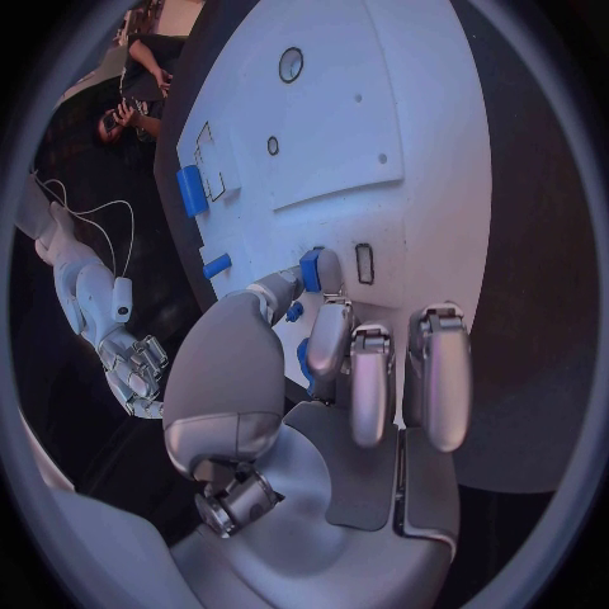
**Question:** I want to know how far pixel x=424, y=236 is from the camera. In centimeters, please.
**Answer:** 8.6 centimeters

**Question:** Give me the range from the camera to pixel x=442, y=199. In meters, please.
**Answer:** 0.071 meters

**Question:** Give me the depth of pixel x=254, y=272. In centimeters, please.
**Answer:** 21.1 centimeters

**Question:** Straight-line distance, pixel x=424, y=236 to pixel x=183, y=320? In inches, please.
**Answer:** 46.0 inches

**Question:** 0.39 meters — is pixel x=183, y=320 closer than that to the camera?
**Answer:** nope

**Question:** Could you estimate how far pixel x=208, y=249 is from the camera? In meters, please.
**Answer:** 0.253 meters

